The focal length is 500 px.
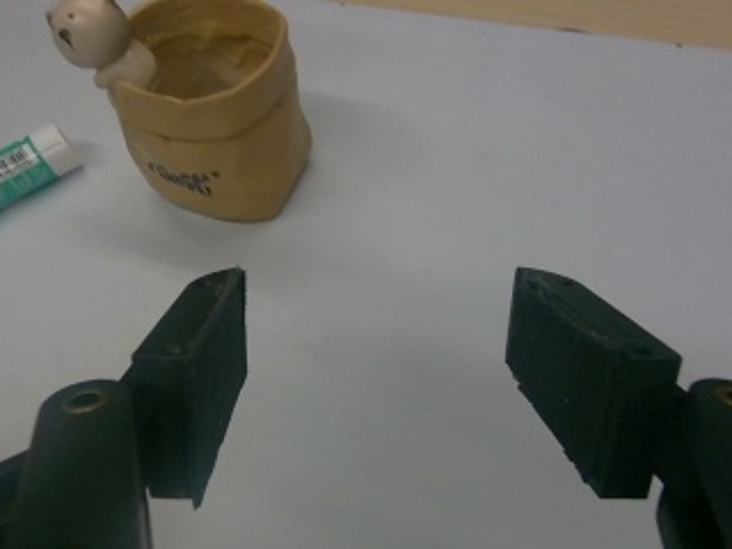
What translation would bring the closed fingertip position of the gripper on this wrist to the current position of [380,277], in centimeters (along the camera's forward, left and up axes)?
(10.5, -0.5, 0.5)

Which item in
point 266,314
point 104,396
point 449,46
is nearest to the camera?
point 104,396

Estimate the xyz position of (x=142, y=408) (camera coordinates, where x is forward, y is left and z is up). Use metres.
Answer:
(0.068, 0.031, -0.019)

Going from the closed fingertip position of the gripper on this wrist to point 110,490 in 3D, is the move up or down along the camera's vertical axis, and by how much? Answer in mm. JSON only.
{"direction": "down", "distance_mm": 17}

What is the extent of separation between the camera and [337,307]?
211mm

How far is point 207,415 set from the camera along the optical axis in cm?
7.5

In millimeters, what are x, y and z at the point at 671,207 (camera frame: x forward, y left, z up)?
(228, -135, 30)

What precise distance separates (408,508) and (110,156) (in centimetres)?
23.4

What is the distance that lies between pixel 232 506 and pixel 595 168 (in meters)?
0.216

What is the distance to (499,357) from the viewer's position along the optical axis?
0.644ft

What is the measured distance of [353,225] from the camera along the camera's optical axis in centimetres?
23.3

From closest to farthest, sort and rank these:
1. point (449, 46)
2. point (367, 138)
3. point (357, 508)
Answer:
point (357, 508)
point (367, 138)
point (449, 46)

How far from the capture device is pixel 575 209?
0.231 meters

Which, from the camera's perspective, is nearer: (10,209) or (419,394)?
(419,394)

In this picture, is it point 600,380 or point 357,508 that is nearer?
point 600,380

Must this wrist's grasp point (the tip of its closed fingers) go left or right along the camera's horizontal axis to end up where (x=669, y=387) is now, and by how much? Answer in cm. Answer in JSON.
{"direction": "right", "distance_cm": 4.1}

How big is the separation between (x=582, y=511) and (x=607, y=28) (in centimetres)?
28.8

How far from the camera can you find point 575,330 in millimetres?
81

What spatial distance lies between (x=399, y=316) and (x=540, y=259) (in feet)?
0.218

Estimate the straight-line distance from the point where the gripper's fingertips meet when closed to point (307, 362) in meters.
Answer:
0.095

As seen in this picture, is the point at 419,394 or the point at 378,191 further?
the point at 378,191

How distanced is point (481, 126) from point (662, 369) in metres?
0.211

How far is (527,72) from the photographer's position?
0.280m

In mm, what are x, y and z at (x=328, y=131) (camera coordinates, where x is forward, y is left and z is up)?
(266, 21, 77)

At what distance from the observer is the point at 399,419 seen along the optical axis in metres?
0.186

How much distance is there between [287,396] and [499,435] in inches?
3.15

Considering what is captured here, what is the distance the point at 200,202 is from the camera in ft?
0.728
